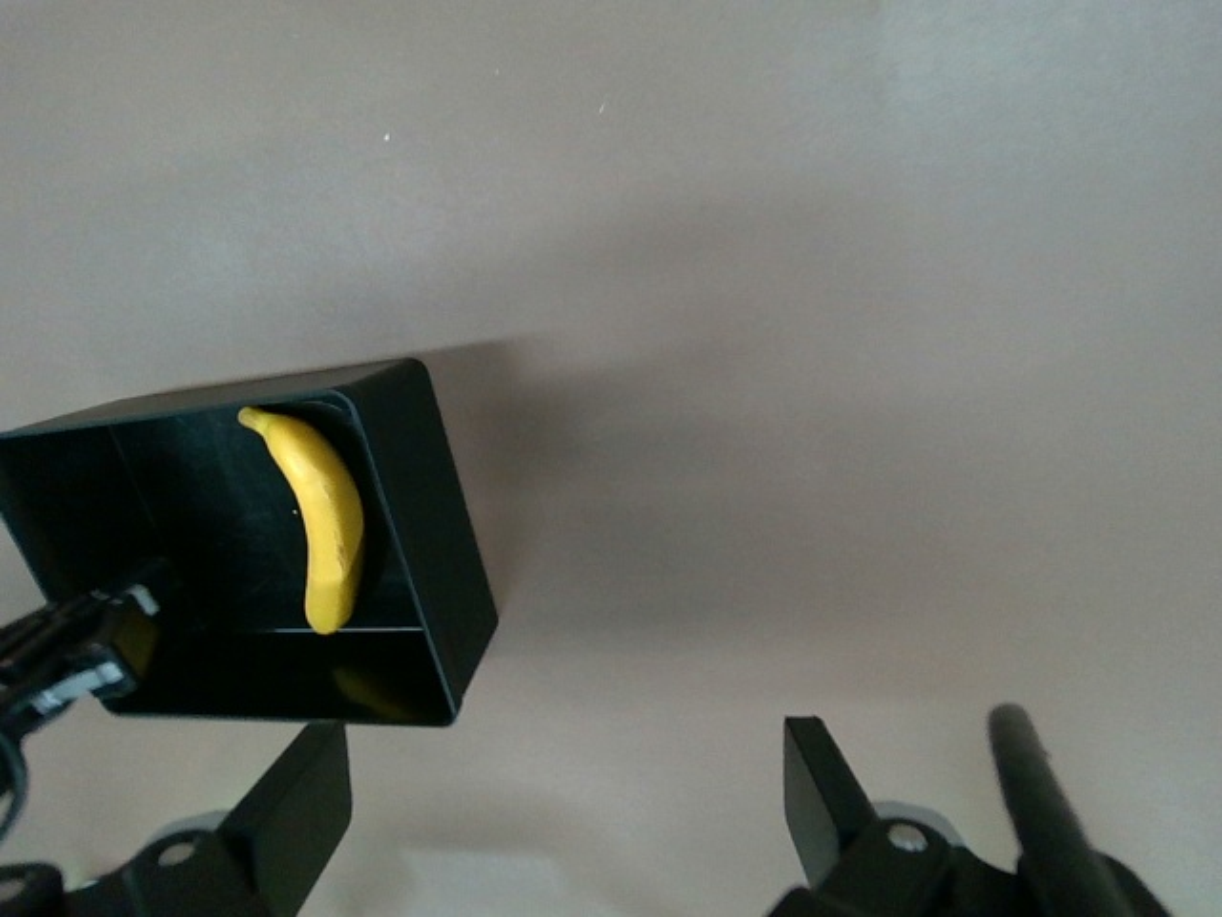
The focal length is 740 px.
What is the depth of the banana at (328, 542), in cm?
54.6
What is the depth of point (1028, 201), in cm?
37.8
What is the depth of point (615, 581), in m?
0.534
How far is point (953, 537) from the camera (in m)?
0.457
